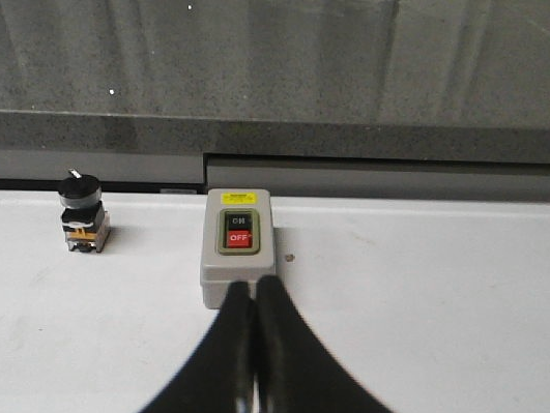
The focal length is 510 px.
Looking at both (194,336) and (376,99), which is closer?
(194,336)

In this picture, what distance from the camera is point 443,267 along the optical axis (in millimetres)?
474

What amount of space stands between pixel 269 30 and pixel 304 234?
0.332 meters

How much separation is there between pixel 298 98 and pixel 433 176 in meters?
0.162

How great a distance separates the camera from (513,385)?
382 mm

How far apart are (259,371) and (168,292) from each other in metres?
0.349

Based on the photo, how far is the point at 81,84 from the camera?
51.9 cm

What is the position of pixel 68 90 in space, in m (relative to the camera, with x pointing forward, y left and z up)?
(0.504, 0.209, 0.117)

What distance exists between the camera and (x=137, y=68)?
0.560 m

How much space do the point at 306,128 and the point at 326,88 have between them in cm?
8.6

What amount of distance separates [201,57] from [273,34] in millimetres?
129

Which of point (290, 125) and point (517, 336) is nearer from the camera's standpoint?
point (517, 336)

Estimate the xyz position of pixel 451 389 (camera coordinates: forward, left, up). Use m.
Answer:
(0.375, -0.123, -0.128)

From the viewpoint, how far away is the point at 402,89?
55.0 cm

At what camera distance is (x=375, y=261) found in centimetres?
47.5

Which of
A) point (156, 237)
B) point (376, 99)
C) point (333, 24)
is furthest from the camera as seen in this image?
point (333, 24)

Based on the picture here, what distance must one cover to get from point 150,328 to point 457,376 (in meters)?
0.229

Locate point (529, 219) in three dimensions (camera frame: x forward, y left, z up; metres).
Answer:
(0.539, -0.259, -0.013)

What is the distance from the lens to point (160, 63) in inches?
22.63

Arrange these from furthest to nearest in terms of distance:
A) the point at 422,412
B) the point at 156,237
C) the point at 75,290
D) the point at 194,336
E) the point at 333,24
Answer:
1. the point at 333,24
2. the point at 156,237
3. the point at 75,290
4. the point at 194,336
5. the point at 422,412

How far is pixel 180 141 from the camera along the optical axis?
1.601 ft

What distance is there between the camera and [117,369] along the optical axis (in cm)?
36.8

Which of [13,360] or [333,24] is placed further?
[333,24]
